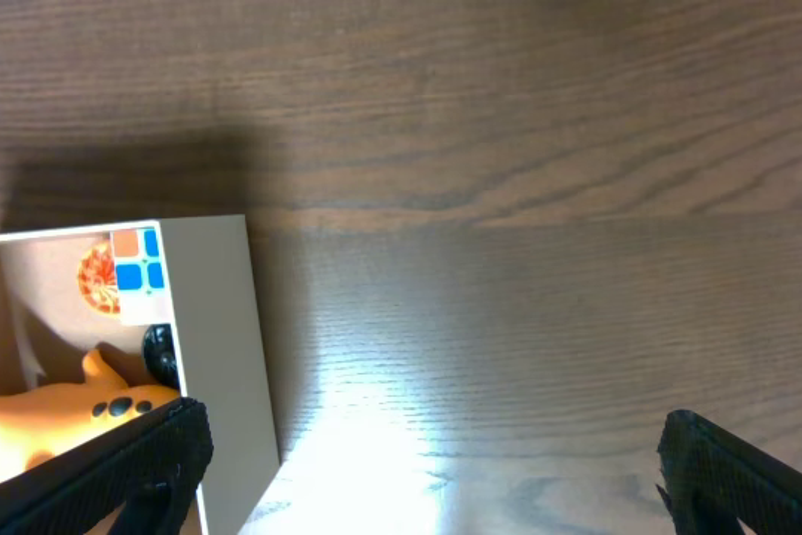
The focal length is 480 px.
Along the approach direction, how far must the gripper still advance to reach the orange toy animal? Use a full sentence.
Measured along the approach axis, the fingertips are short of the orange toy animal by 0.151 meters.
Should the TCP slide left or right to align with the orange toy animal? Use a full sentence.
The orange toy animal lies to the gripper's left.
